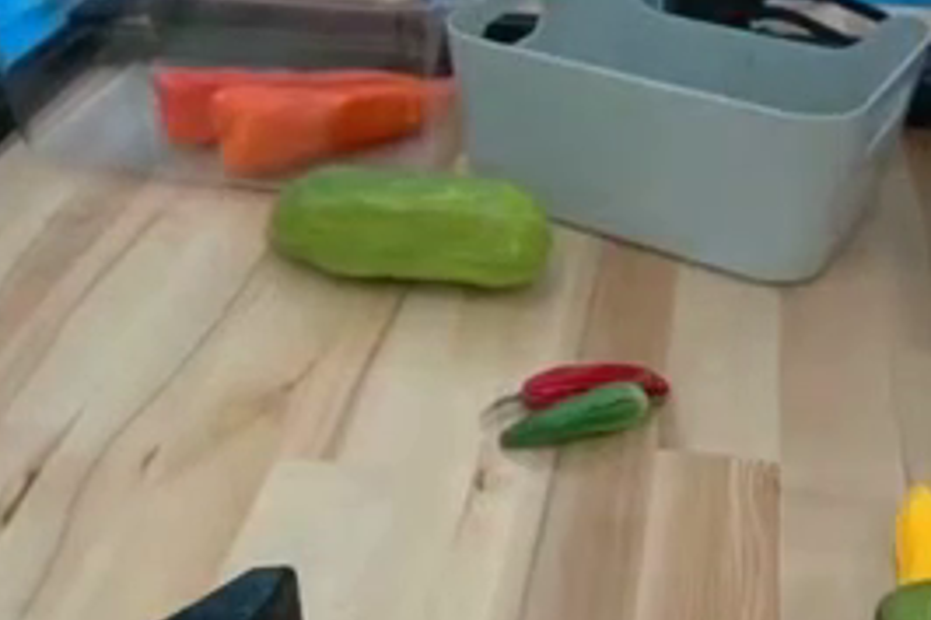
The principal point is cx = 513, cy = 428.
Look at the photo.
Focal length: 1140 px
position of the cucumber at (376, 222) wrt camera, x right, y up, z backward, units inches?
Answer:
[-2.3, 3.4, -18.4]
